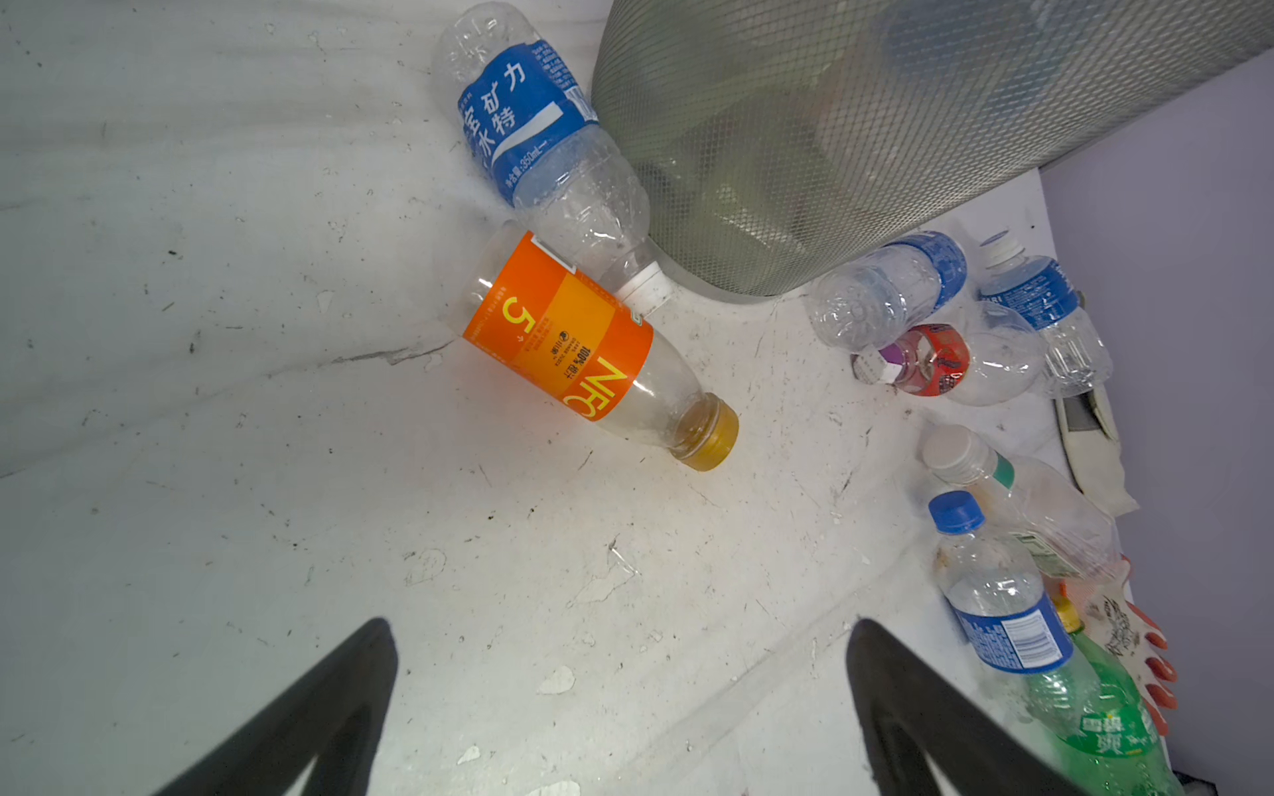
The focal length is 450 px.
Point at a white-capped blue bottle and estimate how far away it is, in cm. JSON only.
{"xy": [1024, 280], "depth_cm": 42.7}
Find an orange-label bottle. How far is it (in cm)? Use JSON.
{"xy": [551, 324], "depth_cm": 19.8}
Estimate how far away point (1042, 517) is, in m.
0.338
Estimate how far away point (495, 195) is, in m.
0.266
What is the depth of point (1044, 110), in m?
0.153
